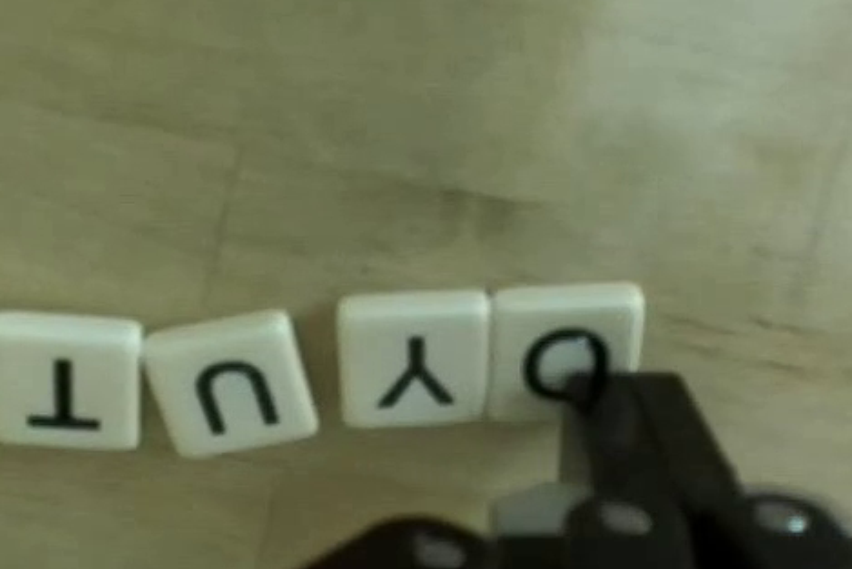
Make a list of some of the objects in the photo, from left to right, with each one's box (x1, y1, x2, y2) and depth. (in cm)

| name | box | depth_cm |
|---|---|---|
| white letter tile | [144, 311, 318, 458] | 16.6 |
| white letter tile | [338, 291, 490, 427] | 16.6 |
| white letter tile | [489, 284, 645, 422] | 16.6 |

